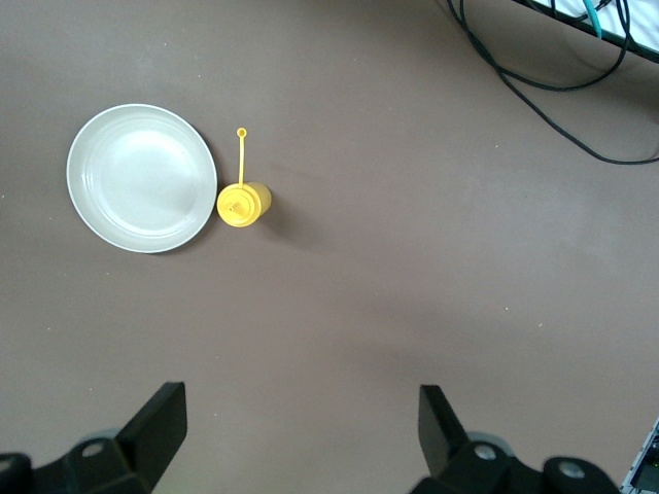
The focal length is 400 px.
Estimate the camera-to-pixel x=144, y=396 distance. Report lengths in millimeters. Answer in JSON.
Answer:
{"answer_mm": 613}
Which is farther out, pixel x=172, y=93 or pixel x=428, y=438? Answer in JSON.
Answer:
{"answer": "pixel x=172, y=93"}
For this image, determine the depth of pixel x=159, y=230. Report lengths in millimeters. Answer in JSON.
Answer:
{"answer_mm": 563}
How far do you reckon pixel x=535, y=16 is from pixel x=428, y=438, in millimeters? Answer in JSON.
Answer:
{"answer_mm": 625}
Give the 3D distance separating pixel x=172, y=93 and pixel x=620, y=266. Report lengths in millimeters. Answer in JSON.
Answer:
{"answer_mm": 720}
